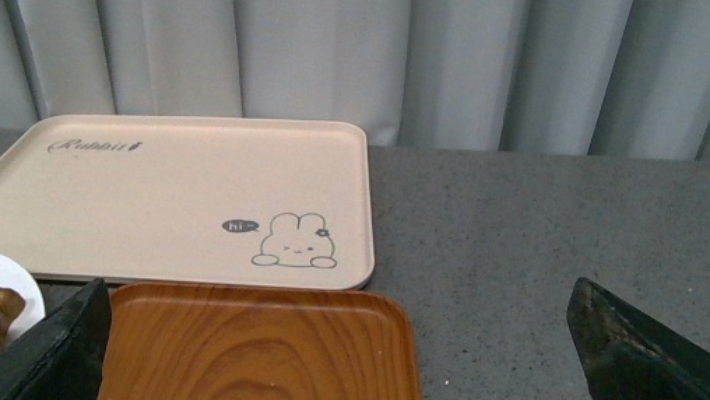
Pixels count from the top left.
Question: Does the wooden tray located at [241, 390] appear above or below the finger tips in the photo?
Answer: below

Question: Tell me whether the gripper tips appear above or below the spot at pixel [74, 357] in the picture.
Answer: above

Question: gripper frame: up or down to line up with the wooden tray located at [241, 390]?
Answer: down

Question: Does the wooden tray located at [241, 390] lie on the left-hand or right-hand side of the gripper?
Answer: left

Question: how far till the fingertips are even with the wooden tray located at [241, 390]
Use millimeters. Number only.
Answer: 156

